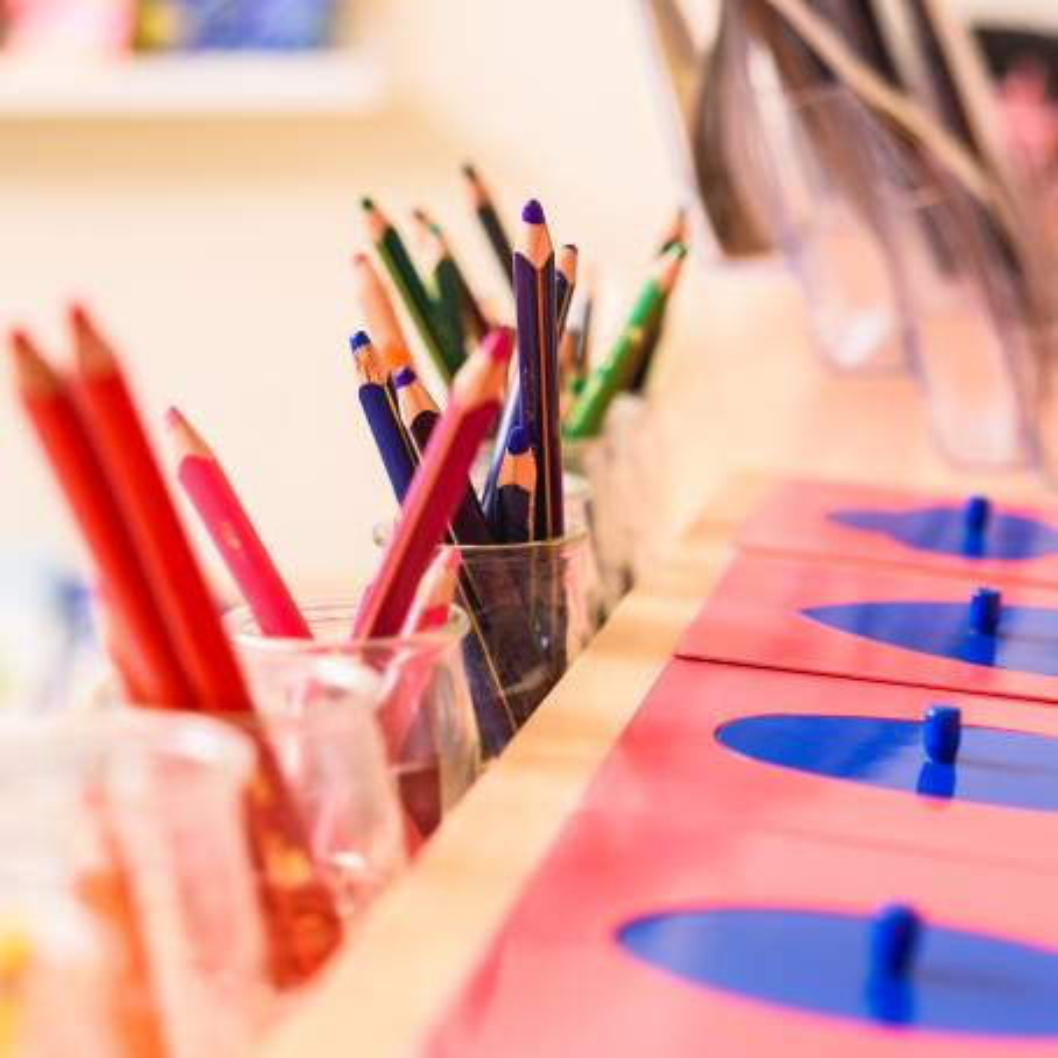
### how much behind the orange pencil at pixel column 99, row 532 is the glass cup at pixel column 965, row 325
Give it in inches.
Approximately 31.8 inches

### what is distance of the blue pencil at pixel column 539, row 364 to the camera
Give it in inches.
Approximately 32.0 inches

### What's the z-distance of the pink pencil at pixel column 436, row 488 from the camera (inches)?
Approximately 28.3 inches

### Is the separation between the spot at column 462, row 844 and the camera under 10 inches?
No

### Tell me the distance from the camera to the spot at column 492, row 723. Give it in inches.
Approximately 32.2 inches

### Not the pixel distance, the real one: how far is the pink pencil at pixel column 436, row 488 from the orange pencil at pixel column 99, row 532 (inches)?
Approximately 4.0 inches

